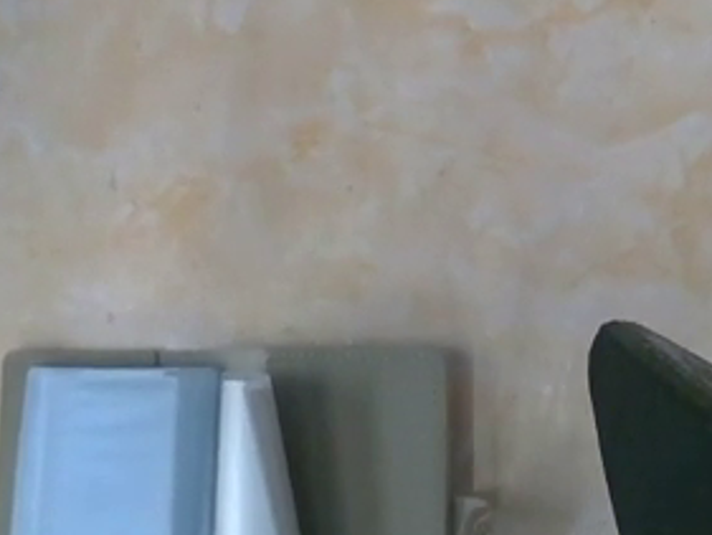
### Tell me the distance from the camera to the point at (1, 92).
About 39.6cm

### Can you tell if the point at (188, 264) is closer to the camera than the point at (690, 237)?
No

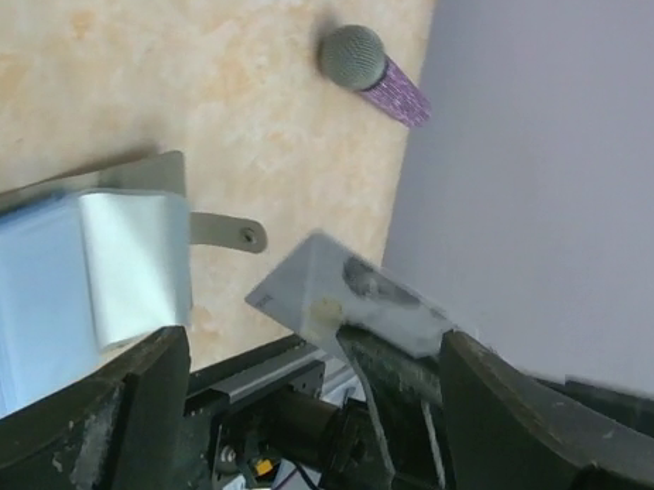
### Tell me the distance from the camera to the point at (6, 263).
About 25.3cm

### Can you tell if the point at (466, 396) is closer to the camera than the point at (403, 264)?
Yes

